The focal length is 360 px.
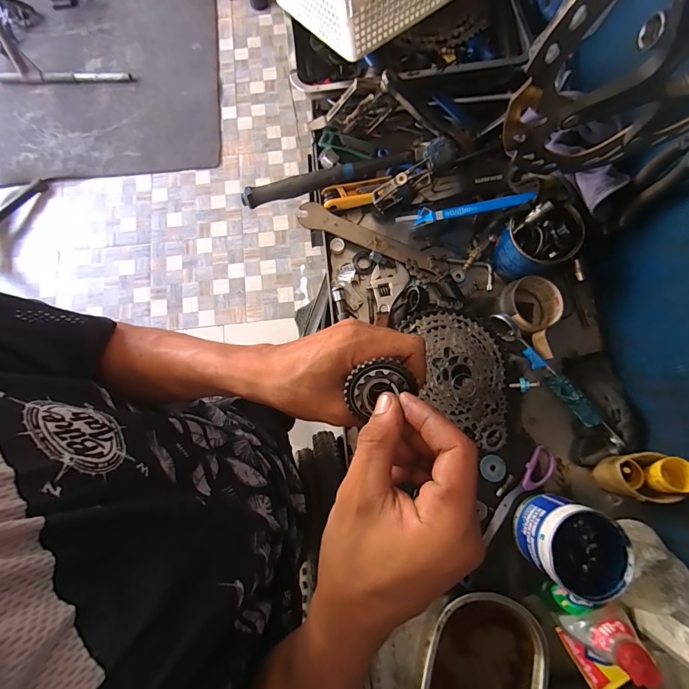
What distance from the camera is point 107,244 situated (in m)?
1.522

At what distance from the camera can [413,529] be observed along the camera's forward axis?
0.175 m

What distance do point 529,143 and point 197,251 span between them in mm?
1550

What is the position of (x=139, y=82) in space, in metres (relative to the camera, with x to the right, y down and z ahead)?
(-0.959, -1.223, 1.672)

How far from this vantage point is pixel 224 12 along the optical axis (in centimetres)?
172.3

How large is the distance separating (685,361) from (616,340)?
0.111 metres

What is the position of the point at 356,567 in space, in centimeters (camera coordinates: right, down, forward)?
(0.6, 11.3, 18.1)

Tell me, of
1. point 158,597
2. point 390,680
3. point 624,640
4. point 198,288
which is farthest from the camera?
point 198,288

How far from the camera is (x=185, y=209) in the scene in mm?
1567

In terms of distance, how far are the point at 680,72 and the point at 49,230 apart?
2018mm

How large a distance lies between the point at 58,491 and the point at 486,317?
54.6 cm

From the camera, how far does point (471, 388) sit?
0.523 m

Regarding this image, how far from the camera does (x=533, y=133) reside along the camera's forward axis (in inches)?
6.95

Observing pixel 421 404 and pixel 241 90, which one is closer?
pixel 421 404

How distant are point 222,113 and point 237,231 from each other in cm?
57.8

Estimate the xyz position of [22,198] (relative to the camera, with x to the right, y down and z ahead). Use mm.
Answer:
(-1380, -623, 1533)

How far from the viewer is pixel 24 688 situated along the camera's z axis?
146mm

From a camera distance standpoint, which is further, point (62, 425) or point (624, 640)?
point (624, 640)

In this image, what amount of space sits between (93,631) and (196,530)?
0.095 m

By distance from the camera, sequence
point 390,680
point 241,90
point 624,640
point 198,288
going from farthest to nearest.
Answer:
point 241,90, point 198,288, point 390,680, point 624,640

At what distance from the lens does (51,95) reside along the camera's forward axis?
1.680 metres

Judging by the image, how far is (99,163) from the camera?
1583 mm

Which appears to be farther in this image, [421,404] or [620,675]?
[620,675]
